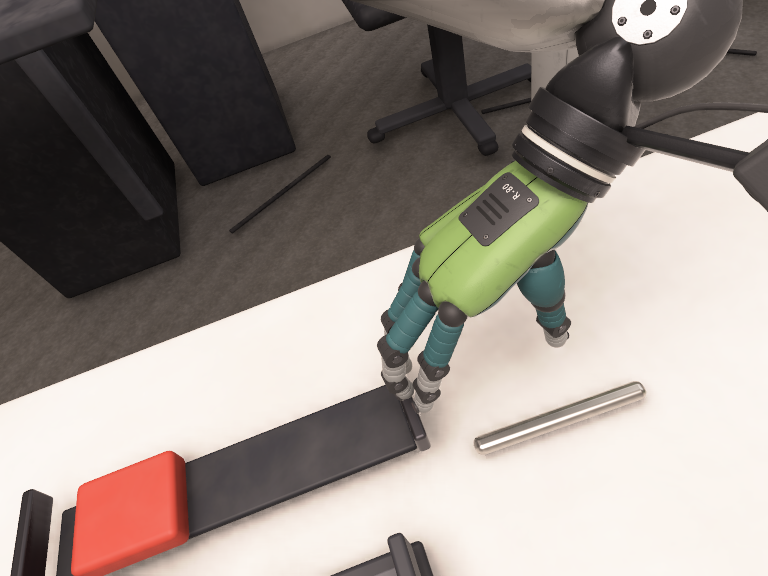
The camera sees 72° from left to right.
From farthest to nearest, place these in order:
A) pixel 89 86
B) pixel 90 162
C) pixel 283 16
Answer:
pixel 283 16 > pixel 89 86 > pixel 90 162

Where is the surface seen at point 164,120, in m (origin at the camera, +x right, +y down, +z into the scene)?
(-0.715, -0.546, 1.710)

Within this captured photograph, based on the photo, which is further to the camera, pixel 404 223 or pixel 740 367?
pixel 404 223

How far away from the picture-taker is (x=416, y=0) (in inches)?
11.80

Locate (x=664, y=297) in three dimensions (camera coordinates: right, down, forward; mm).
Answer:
(245, 8, 458)

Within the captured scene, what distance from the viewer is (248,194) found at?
185.2 cm

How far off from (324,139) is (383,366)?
173.3 cm

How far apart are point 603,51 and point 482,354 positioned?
10.86 inches

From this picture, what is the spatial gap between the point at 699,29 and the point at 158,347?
522 millimetres

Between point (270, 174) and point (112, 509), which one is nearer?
point (112, 509)

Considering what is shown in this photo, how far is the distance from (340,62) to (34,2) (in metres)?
1.62

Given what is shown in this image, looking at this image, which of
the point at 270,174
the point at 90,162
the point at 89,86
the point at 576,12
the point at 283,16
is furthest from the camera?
the point at 283,16

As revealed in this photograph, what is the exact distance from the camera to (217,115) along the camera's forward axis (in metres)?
1.75

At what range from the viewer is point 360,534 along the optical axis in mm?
394

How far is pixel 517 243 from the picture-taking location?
28.6 centimetres

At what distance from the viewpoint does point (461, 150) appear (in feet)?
5.74

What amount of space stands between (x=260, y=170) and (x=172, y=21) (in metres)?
0.56

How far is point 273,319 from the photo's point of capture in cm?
53.8

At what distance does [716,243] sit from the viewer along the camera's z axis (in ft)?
1.57

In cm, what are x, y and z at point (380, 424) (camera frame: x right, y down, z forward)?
(-0.3, 11.1, 42.6)

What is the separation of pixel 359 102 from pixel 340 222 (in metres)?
0.65

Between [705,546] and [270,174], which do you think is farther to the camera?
[270,174]

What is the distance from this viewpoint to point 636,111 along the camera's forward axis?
0.28 meters
